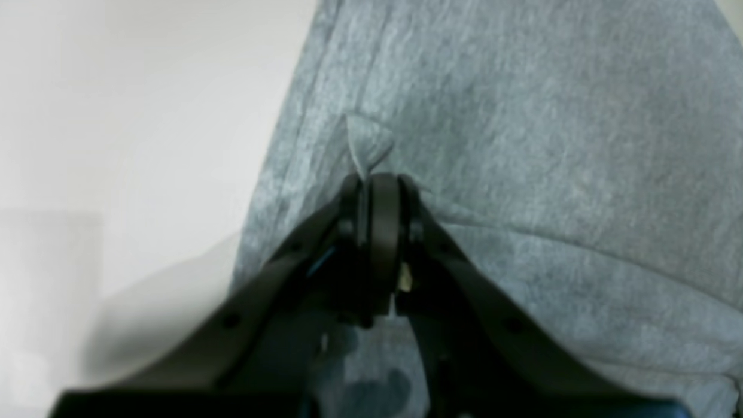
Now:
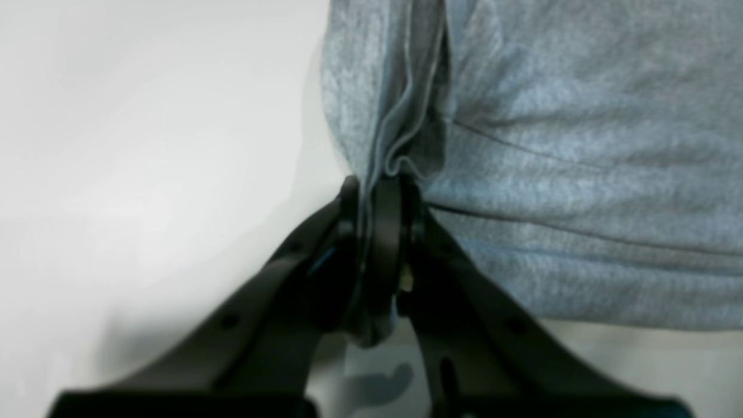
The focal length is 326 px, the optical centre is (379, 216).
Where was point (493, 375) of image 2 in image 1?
on the gripper
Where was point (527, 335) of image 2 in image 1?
on the gripper
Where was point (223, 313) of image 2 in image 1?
on the gripper
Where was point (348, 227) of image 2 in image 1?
on the gripper
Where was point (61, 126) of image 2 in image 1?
out of view
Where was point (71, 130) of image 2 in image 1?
out of view
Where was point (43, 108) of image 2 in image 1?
out of view
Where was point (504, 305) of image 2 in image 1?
on the gripper
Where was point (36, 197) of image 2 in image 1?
out of view
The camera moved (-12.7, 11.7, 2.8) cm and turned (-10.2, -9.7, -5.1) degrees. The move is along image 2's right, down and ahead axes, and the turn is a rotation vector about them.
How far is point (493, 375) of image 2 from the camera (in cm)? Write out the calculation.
Same point in image 1: it moves with the camera, so can't triangulate
Depth by eye ≈ 5.8 cm
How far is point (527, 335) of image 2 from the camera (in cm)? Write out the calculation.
Same point in image 1: it moves with the camera, so can't triangulate
Depth by eye ≈ 6.1 cm
